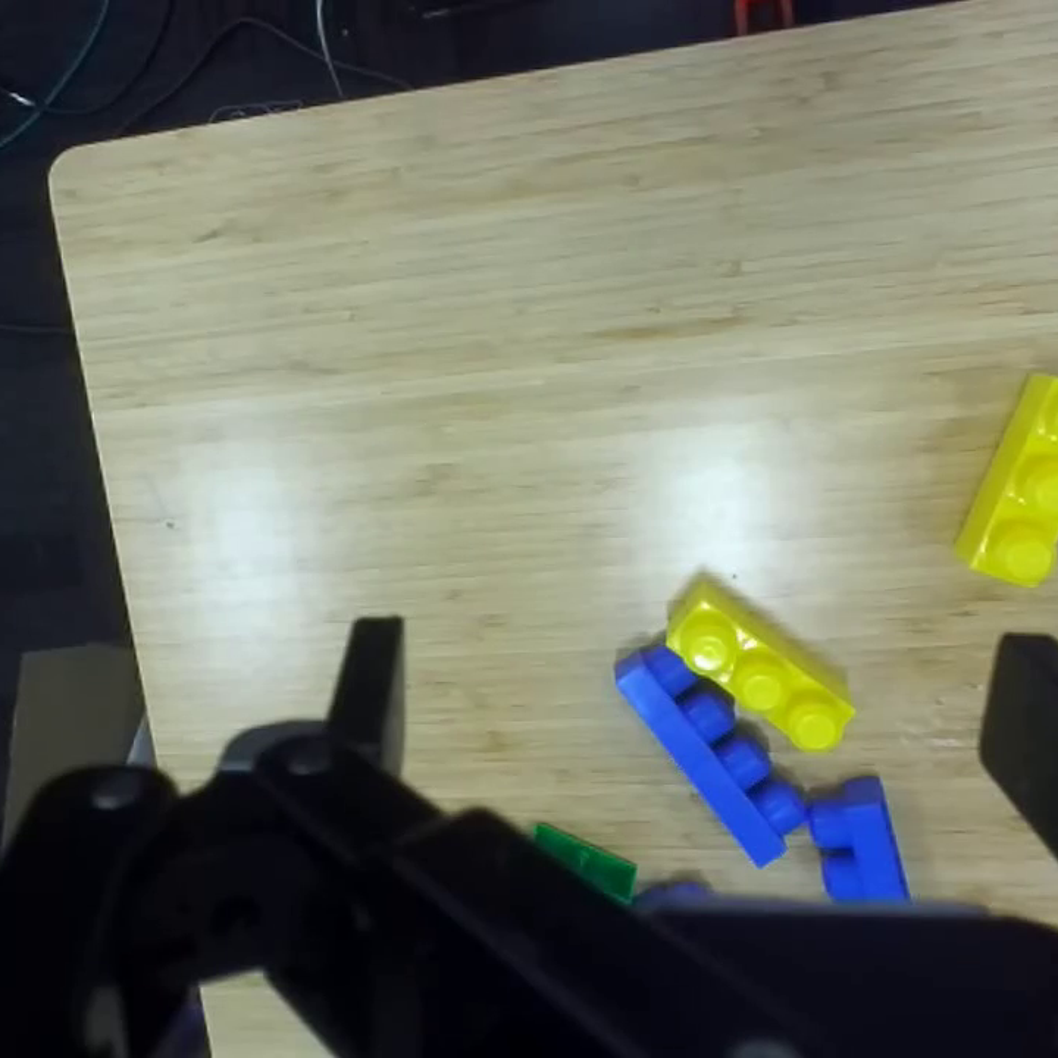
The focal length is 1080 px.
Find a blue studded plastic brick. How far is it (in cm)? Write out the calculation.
Location: (682, 707)
Opposite edges: (641, 651), (782, 833)
Size in the image = sqrt((782 - 641)**2 + (833 - 651)**2) = 230 px
Physical size ~ 11.8 cm
Distance from the camera = focal length * physical size / size in the image = 1080 * 11.8 / 230 = 55.4 cm
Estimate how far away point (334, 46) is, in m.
1.42
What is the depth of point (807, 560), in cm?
56.2
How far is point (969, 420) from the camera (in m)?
0.53
